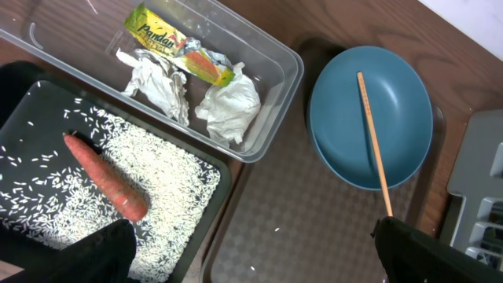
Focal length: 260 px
the black tray at (21, 251) along-axis offset from the gripper tips: 4.9 inches.
the carrot at (130, 204) lateral offset from the jaws: 5.6 inches to the left.
end effector to the carrot at (130, 204) axial: 6.3 inches.
